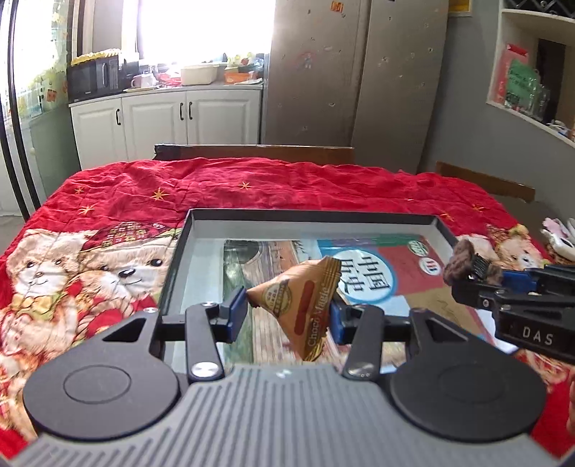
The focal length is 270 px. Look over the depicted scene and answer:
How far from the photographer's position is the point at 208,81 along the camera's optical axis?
4.786ft

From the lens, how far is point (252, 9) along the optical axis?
4.711 ft

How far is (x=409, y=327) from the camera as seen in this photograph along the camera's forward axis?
0.086m

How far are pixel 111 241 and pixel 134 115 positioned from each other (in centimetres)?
151.8

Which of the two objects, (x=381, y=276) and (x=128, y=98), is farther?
(x=128, y=98)

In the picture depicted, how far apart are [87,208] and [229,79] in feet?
4.872

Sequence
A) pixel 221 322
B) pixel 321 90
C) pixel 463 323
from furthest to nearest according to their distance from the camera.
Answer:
pixel 321 90 → pixel 463 323 → pixel 221 322

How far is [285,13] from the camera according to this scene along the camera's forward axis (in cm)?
89.7

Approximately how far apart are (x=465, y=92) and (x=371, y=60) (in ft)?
1.727

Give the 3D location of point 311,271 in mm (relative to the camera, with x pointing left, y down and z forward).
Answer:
(-13, 22, 134)

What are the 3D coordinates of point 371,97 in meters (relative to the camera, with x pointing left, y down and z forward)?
(-0.428, -0.648, 1.167)

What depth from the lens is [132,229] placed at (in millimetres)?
305

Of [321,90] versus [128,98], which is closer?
[321,90]

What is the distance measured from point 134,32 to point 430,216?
2.229m

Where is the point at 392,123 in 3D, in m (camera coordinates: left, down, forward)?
(-0.564, -0.553, 1.248)

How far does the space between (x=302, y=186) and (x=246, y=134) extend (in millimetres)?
1281

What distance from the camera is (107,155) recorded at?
4.951 feet

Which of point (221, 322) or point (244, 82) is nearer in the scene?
point (221, 322)

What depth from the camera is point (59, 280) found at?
21.9 centimetres

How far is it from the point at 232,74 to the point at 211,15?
609 mm

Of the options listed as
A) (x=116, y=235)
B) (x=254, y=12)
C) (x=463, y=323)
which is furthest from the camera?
(x=254, y=12)

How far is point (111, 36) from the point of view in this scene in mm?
1298

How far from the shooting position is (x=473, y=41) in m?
0.844
